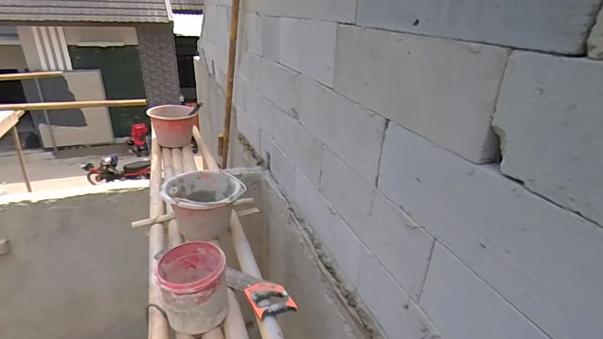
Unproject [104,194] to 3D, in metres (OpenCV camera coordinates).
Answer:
(-0.964, 0.123, 1.716)

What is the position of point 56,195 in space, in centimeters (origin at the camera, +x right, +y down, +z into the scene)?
(-116.4, 12.4, 166.6)

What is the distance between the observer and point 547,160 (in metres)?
0.500

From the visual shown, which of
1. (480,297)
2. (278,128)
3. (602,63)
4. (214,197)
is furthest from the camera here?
(278,128)

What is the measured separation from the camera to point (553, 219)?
51.0 cm

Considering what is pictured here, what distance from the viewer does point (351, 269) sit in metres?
1.145

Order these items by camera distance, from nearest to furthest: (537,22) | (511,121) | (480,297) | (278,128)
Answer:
(537,22), (511,121), (480,297), (278,128)

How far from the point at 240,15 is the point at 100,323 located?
203.3 centimetres

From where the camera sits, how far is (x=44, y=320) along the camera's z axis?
71.78 inches

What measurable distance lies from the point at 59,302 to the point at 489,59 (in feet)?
7.174

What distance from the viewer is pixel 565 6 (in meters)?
0.453

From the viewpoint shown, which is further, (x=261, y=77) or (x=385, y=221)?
(x=261, y=77)

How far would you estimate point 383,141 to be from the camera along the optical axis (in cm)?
88.9

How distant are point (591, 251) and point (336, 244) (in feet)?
2.674

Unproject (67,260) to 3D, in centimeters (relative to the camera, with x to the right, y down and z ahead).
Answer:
(-118.1, 45.8, 176.8)

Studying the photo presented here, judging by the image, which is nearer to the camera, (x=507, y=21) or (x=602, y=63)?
(x=602, y=63)

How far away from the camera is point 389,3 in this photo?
0.795m

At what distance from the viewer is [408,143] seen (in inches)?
31.36

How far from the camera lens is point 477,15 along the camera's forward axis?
58.1 cm

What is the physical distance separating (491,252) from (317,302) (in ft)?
2.681

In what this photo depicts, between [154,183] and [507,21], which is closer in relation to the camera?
[507,21]

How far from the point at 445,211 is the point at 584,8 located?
1.315 feet

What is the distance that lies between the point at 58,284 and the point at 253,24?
5.839 feet
